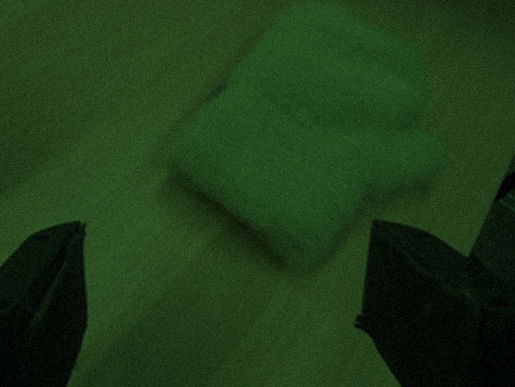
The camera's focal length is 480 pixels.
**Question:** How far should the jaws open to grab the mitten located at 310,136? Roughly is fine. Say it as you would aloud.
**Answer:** seven centimetres

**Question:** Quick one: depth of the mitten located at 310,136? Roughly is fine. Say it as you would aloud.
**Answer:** seventeen centimetres

